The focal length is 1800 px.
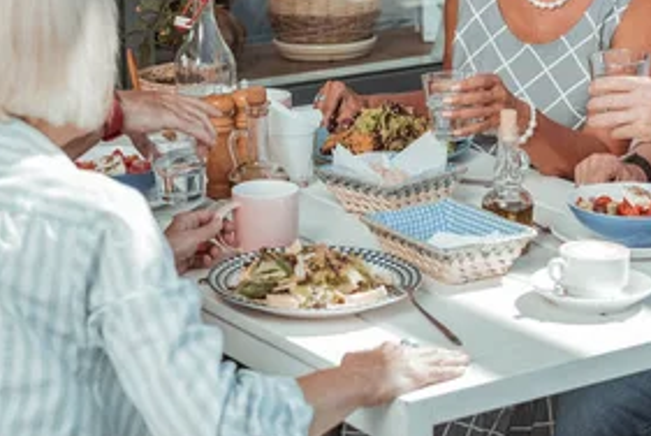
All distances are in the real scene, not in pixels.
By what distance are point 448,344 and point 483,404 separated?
4.6 inches

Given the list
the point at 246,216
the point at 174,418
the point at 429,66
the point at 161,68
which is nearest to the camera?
the point at 174,418

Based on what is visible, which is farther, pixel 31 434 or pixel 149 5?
pixel 149 5

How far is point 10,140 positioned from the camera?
1780 millimetres

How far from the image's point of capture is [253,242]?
233cm

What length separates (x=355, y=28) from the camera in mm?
3930

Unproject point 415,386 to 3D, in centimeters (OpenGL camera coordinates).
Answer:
(9, -17, -187)

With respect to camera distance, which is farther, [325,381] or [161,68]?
[161,68]

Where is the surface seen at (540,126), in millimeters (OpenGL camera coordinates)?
(342, 145, -2841)

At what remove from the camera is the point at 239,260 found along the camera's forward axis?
2245 millimetres

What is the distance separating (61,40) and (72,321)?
27cm

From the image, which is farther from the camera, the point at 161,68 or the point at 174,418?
the point at 161,68

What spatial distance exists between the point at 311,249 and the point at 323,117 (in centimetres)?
71

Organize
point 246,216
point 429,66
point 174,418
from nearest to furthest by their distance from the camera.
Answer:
point 174,418 → point 246,216 → point 429,66

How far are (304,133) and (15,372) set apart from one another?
97cm

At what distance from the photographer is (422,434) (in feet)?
6.12

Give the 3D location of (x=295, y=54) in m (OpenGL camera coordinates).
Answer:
(-0.07, 0.35, -3.88)

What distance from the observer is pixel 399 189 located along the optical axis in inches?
97.9

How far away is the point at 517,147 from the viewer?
2.47m

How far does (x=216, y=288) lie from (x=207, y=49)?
2.13ft

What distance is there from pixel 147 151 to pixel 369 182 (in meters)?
0.35

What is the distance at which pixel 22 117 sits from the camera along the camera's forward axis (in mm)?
1804

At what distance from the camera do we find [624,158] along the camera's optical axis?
108 inches
